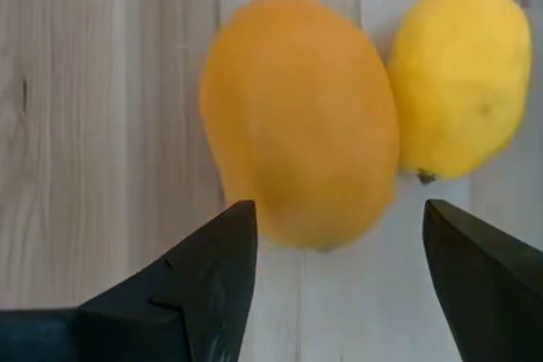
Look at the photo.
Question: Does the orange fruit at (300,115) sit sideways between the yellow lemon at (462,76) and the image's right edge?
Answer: No

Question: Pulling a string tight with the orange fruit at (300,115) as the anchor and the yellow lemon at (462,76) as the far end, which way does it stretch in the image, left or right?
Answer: Right

